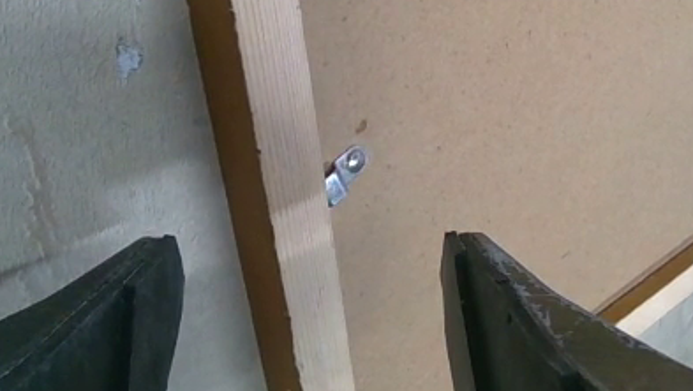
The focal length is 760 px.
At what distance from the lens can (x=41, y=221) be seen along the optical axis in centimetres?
15.1

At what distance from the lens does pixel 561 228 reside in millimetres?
245

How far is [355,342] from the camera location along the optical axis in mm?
203

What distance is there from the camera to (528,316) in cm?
10.0

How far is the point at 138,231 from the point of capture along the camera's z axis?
0.17 metres

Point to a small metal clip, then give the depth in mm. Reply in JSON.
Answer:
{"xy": [348, 171], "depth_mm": 181}

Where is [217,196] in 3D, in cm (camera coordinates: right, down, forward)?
(-2.9, 0.0, 17.4)

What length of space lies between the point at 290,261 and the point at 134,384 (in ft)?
0.19

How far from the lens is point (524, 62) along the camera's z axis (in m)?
0.21

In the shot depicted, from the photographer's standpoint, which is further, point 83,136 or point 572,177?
point 572,177

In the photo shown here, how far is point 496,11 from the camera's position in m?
0.19

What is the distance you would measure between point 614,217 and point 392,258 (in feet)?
0.34

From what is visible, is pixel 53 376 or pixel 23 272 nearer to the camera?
pixel 53 376

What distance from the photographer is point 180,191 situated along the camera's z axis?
0.17m

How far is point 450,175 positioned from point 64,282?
10.0cm

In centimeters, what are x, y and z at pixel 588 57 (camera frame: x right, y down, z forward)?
(7.2, -4.1, 22.3)

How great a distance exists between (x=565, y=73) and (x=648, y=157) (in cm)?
6.4

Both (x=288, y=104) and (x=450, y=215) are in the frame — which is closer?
(x=288, y=104)
